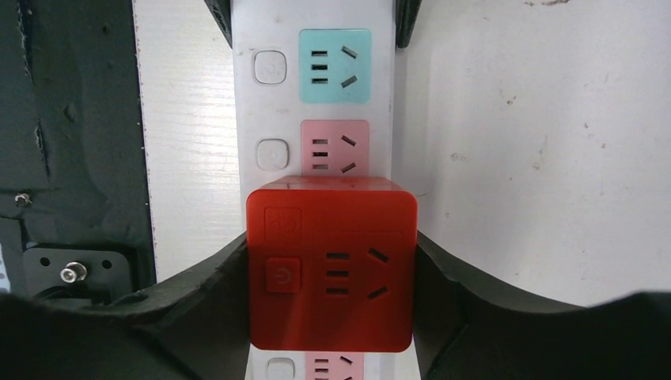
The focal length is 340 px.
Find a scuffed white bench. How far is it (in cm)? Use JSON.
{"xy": [513, 119], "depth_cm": 19.5}
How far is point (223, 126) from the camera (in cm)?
19.9
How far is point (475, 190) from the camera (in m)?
0.205
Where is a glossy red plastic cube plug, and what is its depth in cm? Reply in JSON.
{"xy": [331, 274], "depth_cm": 11.4}
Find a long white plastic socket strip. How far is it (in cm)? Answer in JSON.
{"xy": [277, 110], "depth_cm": 16.7}
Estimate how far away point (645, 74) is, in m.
0.188
